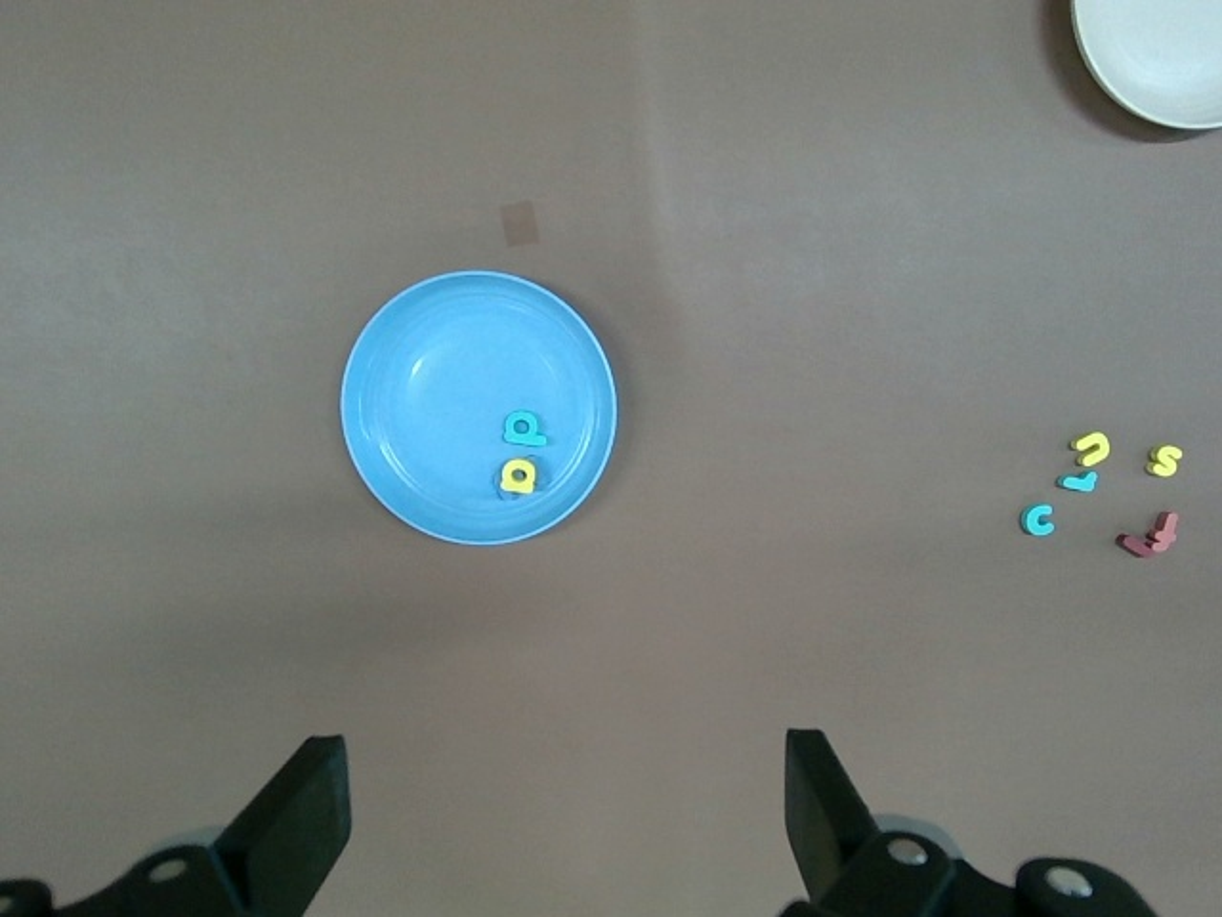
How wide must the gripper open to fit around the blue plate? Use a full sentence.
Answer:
The width across the blue plate works out to 19.5cm.
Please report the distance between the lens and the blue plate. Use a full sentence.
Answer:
The blue plate has a depth from the camera of 54.1cm.
